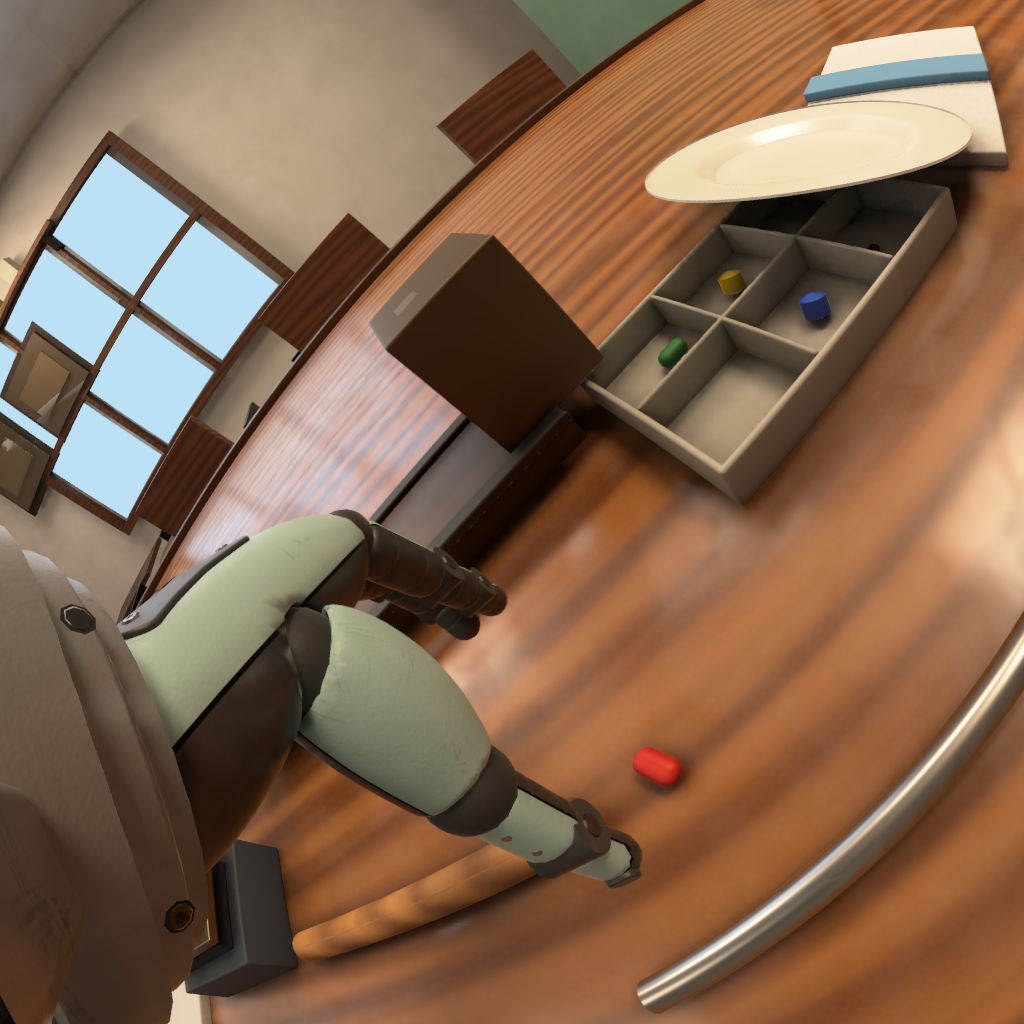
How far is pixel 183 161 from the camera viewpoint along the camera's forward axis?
2.56 meters

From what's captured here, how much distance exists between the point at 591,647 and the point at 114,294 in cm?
407.2

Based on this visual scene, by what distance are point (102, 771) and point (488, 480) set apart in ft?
0.91

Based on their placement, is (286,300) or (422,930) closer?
(422,930)

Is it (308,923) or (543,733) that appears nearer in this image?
(543,733)

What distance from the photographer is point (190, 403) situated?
3.36m

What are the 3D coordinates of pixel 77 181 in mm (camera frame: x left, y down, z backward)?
(2963, -2254, -2190)

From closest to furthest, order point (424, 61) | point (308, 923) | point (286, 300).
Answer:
point (308, 923)
point (286, 300)
point (424, 61)

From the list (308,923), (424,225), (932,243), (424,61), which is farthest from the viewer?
(424,61)

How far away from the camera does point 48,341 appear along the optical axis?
2.62 metres

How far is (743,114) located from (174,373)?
3.94m

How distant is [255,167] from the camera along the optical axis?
2799 millimetres

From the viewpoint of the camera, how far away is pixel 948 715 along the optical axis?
0.398 ft

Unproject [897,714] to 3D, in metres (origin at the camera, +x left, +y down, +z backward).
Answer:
(-0.130, 0.068, -0.135)

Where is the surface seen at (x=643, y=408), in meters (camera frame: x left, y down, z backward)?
(-0.067, -0.053, -0.258)

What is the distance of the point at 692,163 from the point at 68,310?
13.771 ft

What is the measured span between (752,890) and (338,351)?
1.03m

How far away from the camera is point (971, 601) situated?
13.2cm

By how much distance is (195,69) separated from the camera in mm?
2219

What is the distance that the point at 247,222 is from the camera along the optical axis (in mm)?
2985

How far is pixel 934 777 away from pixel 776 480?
14.3cm

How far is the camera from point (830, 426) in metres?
0.21

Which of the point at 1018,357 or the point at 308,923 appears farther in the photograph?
the point at 308,923
